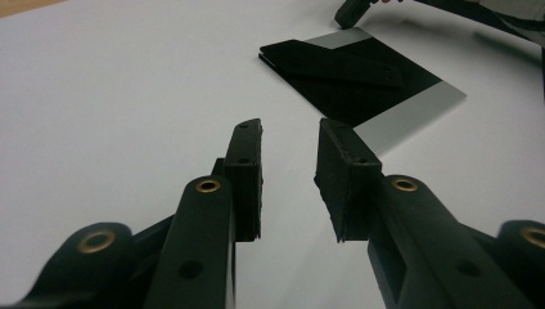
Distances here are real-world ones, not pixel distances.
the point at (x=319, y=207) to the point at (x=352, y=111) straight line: 4.4 inches.
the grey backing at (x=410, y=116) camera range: 10.4 inches.
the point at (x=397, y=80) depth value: 11.5 inches.
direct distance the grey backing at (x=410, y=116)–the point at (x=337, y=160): 8.3 inches.
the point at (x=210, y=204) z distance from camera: 2.7 inches.
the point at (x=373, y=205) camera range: 3.1 inches.
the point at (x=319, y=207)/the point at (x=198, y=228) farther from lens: The point at (x=319, y=207).
